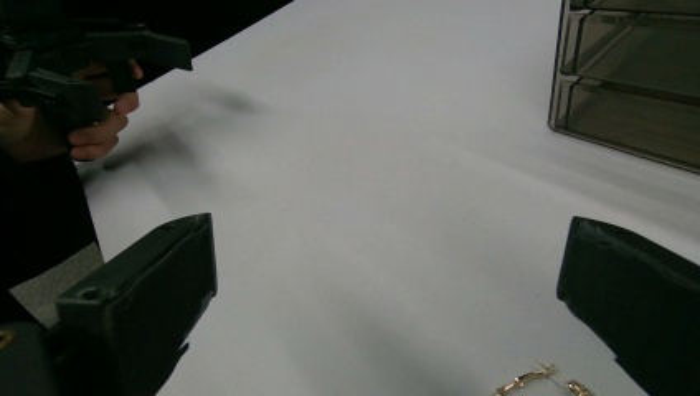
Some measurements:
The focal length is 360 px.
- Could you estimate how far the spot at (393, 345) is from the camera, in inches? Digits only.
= 6.2
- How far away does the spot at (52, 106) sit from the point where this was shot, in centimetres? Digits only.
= 23.9
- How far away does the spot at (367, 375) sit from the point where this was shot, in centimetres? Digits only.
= 15.3
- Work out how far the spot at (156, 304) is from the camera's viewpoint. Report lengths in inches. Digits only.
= 2.4
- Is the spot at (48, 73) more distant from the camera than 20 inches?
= No
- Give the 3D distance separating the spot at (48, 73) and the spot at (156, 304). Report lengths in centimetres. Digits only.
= 26.4
